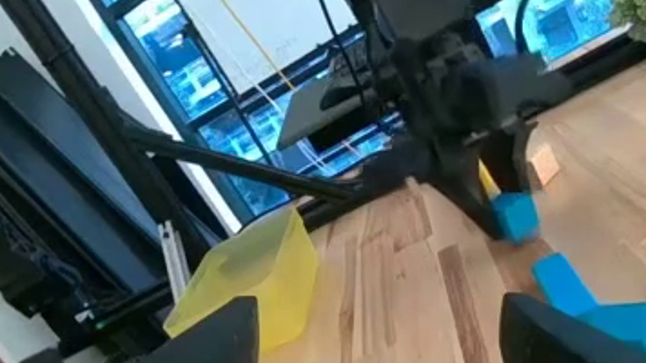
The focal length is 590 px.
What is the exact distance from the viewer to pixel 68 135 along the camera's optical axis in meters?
3.25

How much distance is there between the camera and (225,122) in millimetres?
3673

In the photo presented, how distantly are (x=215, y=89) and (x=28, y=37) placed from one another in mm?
2950

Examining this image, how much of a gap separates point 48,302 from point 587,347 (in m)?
0.91

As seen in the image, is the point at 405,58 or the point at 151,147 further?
the point at 151,147

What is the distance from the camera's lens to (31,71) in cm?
333.0

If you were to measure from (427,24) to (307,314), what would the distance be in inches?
11.65

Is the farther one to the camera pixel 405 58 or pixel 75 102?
pixel 75 102

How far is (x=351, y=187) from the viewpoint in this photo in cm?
77.0

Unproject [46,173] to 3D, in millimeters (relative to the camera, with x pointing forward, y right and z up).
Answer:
(2908, -1357, 37)

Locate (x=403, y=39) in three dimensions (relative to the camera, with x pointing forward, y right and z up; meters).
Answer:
(0.418, 0.056, 0.099)

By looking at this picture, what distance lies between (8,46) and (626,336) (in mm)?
3499

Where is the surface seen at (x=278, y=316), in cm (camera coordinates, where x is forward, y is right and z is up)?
(53.6, -4.1, -12.4)

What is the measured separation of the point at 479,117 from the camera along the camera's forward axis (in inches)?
16.45

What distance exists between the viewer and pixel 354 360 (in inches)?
17.97

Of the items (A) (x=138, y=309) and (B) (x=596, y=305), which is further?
(A) (x=138, y=309)

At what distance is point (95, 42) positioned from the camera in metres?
3.56

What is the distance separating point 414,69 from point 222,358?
369 millimetres

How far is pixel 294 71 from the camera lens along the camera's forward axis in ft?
11.49

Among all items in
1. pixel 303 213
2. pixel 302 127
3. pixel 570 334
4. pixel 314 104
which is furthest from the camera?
pixel 314 104

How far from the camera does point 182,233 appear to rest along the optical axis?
0.80 metres

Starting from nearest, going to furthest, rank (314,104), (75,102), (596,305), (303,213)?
(596,305) → (75,102) → (303,213) → (314,104)

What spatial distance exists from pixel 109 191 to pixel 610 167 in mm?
3065
